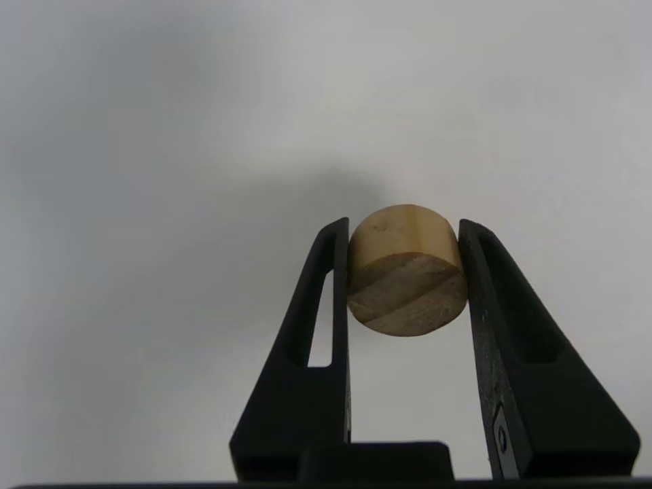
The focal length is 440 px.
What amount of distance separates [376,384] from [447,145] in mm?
112

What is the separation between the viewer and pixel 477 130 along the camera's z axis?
0.521 feet

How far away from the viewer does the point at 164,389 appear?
228 millimetres

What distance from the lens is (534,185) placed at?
0.160 metres

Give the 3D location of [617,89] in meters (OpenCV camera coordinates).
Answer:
(0.103, -0.055, 0.144)

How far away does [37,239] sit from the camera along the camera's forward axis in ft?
0.706

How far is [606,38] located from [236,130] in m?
0.139

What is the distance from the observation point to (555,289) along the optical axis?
0.171 meters

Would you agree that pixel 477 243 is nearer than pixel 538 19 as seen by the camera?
Yes

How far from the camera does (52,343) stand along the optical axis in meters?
0.234

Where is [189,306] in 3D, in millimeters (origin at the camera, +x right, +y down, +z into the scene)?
(-62, 29, 209)

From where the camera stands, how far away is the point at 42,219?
211 millimetres

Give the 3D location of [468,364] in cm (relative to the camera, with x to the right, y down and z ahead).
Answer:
(6.4, 5.3, 18.8)

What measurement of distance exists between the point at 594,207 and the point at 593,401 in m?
0.113

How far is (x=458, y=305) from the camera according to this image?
11.8 centimetres

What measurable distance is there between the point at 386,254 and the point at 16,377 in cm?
23.4

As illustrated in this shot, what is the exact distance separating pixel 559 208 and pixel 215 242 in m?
0.142

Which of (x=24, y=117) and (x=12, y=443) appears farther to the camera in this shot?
(x=12, y=443)

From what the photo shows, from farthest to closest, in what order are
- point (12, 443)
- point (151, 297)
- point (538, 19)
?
point (12, 443)
point (151, 297)
point (538, 19)

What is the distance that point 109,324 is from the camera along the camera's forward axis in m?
0.222

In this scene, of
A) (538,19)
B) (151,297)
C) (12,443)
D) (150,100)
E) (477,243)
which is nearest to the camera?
(477,243)

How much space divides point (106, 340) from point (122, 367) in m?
0.016

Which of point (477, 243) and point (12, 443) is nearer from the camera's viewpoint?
point (477, 243)
